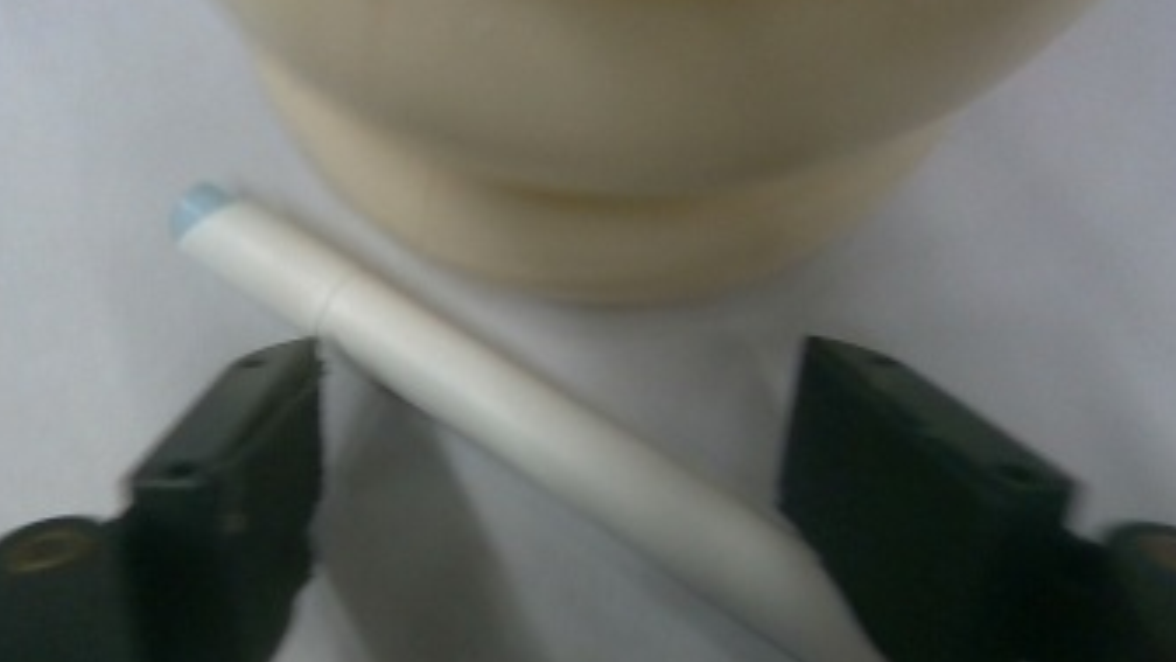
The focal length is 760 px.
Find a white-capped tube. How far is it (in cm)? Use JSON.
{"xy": [666, 513], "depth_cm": 9.8}
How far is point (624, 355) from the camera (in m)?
0.110
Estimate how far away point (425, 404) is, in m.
0.107
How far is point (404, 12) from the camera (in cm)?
5.6
